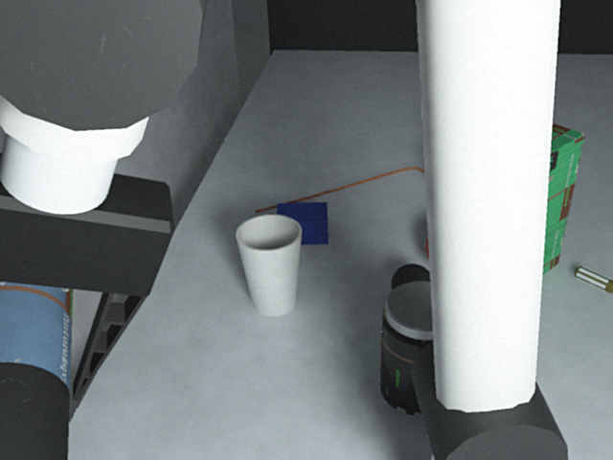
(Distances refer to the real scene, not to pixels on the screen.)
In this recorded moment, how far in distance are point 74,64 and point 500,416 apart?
1.156 ft

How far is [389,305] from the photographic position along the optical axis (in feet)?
2.345

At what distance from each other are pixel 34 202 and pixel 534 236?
0.899 feet

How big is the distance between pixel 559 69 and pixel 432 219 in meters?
1.350

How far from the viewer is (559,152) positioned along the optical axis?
836 mm

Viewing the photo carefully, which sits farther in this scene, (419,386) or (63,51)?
(419,386)

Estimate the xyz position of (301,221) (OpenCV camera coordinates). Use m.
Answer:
(-0.008, -0.012, 1.013)

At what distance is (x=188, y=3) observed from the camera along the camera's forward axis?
25.2cm

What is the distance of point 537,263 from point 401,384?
0.350m

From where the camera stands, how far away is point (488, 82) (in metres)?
0.335

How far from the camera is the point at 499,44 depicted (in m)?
0.324

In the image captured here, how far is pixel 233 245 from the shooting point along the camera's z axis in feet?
3.418

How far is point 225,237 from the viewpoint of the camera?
1062mm

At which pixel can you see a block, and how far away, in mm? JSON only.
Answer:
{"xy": [308, 220], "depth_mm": 1014}

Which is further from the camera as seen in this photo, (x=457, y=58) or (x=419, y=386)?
(x=419, y=386)

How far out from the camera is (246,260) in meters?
0.853

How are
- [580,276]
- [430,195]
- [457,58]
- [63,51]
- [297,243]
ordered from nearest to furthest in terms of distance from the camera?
[63,51], [457,58], [430,195], [297,243], [580,276]

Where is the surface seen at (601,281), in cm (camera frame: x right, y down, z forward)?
(39.6, 6.9, 91.4)
